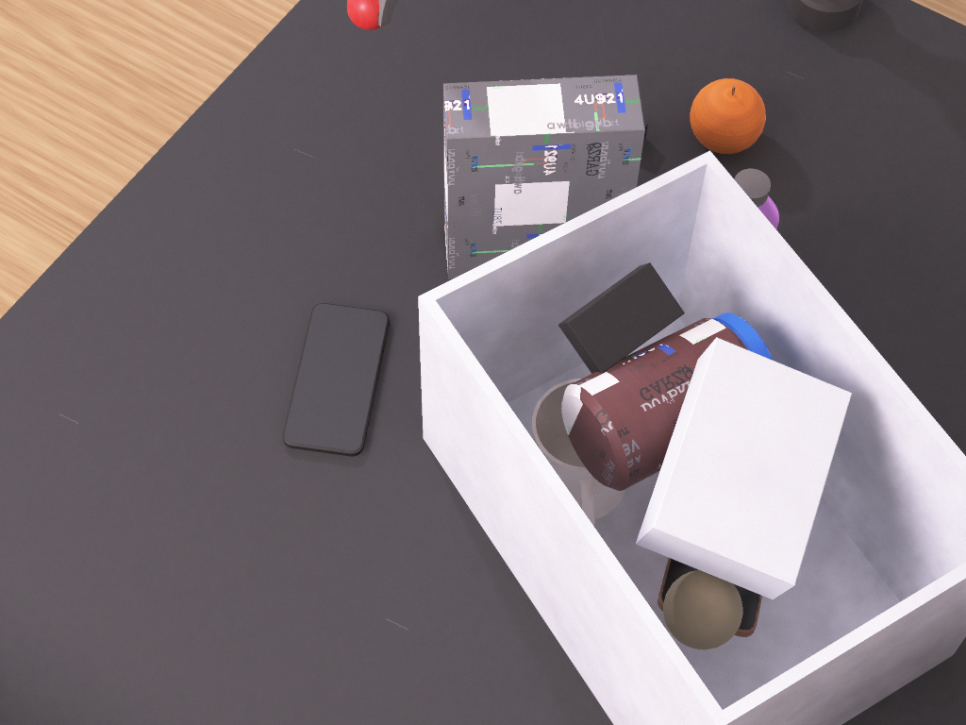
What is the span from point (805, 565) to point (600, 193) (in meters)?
0.347

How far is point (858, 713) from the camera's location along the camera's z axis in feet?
4.391

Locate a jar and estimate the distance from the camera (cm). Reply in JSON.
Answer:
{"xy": [642, 400], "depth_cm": 127.0}

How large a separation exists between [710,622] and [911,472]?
0.622 feet

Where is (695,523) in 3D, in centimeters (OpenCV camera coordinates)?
(14.6, 11.0, 119.4)

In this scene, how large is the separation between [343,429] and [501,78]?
406 millimetres

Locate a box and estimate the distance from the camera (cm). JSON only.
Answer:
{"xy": [745, 469], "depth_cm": 121.4}

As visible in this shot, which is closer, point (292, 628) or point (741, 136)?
point (292, 628)

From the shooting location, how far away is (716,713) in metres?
1.111

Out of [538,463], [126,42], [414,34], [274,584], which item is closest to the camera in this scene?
[538,463]

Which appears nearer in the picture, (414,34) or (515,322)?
(515,322)

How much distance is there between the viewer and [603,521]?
141.8cm

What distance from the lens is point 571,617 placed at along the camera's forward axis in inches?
51.24

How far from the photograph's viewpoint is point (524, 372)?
4.737 feet

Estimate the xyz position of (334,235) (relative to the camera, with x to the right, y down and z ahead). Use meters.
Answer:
(-0.133, -0.114, 1.562)

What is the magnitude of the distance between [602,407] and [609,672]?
0.640ft

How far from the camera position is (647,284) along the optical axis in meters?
1.299

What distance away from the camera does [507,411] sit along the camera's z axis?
122.1cm

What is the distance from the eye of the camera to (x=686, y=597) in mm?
1229
